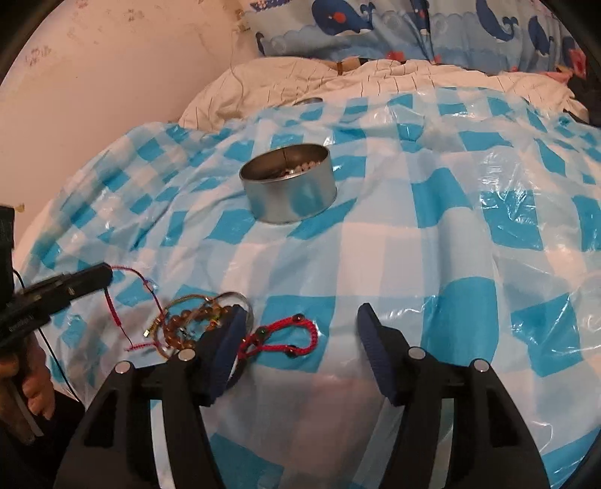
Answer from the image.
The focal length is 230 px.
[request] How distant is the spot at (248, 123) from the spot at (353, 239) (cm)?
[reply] 49.1 centimeters
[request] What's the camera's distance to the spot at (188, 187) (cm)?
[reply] 34.7 centimeters from the camera.
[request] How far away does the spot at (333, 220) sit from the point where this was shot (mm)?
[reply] The depth is 198 millimeters.
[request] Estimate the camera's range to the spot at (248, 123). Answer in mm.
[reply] Maybe 503 millimeters.
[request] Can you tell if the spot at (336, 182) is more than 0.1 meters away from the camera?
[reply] yes
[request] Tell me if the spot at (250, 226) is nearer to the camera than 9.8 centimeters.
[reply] no
